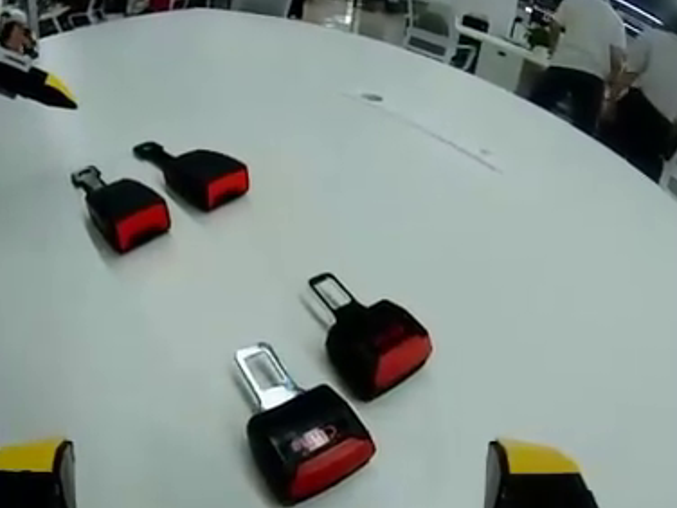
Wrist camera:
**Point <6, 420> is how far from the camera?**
14.4 centimeters.

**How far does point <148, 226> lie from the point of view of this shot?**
28.0 centimeters.

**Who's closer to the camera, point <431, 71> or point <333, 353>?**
Point <333, 353>.

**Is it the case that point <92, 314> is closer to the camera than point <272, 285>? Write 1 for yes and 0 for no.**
1

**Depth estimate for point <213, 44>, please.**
87.1 centimeters.

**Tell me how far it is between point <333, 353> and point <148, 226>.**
17.9 centimeters.

